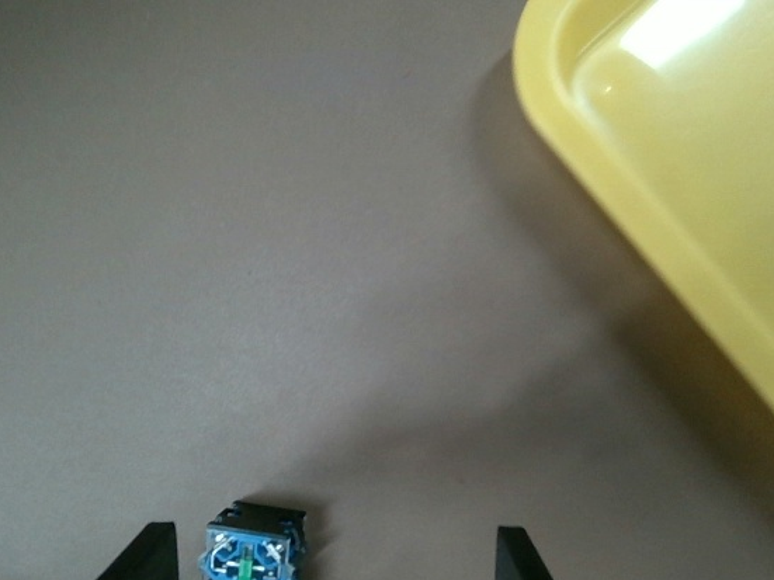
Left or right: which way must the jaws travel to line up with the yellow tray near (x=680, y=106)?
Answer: right
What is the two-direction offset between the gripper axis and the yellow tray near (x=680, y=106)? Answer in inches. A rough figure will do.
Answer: right: 5 inches, then up: 6 inches
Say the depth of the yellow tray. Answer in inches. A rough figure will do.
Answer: 8 inches
